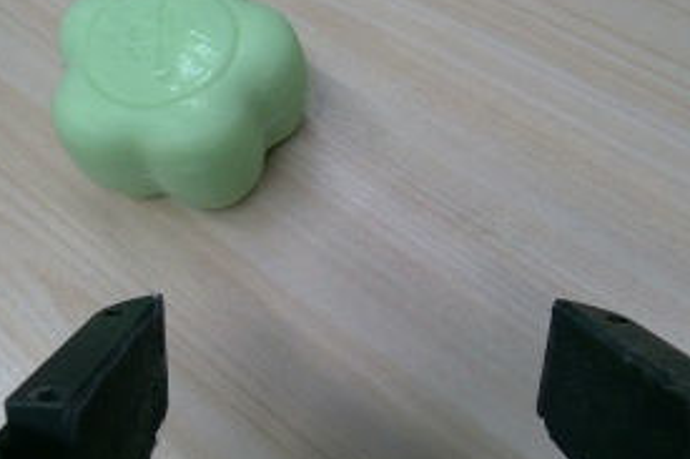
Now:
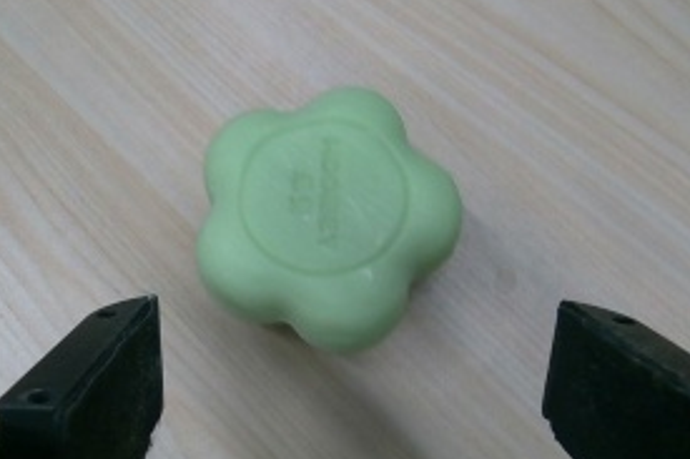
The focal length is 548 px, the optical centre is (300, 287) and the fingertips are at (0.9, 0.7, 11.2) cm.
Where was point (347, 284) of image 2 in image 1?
[183, 111]
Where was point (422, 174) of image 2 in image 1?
[254, 16]
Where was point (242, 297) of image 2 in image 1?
[92, 145]
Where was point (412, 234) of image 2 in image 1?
[243, 63]
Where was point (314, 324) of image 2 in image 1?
[161, 158]
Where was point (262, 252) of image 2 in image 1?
[107, 98]
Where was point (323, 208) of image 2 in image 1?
[158, 51]
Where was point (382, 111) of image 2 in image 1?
out of view
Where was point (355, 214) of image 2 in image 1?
[187, 52]
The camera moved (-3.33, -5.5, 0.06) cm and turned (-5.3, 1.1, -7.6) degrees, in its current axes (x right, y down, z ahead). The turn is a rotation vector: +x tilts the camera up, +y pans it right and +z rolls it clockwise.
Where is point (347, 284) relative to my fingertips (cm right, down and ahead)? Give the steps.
In image 1: (183, 111)
Lens distortion: small
With the camera's turn undone = (183, 111) rotated by (5.3, -1.1, 7.6) degrees = (196, 37)
Disparity in y = 37 - 284 = -247 px
Pixels from centre = 37 - 287 = -250 px
Depth = (focal length * move down - pixels from centre * move ahead) / disparity = (548 * (-5.5) - (-250) * 0.06) / (-247) = (-3014 - (-15)) / (-247) = -2999 / (-247) = 12.1 cm
Right of the camera = (x - centre x) * depth / focal length = (347 - 300) * 12.1 / 548 = 1.0 cm
Down from the camera = (y - centre y) * depth / focal length = (284 - 287) * 12.1 / 548 = -0.1 cm
Offset = (right, down, depth) - fingertips = (1.0, -0.1, 12.1) - (0.9, 0.7, 11.2) = (0.1, -0.8, 0.9) cm
Between the fingers? maybe
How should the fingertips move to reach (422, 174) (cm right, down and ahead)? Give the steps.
In image 1: (254, 16)
Lens distortion: small
With the camera's turn undone = (254, 16) rotated by (5.3, -1.1, 7.6) degrees = (282, -55)
Disparity in y = -55 - 174 = -229 px
Pixels from centre = -55 - 287 = -342 px
Depth = (focal length * move down - pixels from centre * move ahead) / disparity = (548 * (-5.5) - (-342) * 0.06) / (-229) = (-3014 - (-20.52)) / (-229) = -2993.48 / (-229) = 13.1 cm
Right of the camera = (x - centre x) * depth / focal length = (422 - 300) * 13.1 / 548 = 2.9 cm
Down from the camera = (y - centre y) * depth / focal length = (174 - 287) * 13.1 / 548 = -2.7 cm
Offset = (right, down, depth) - fingertips = (2.9, -2.7, 13.1) - (0.9, 0.7, 11.2) = (2.0, -3.4, 1.9) cm
Between the fingers? no
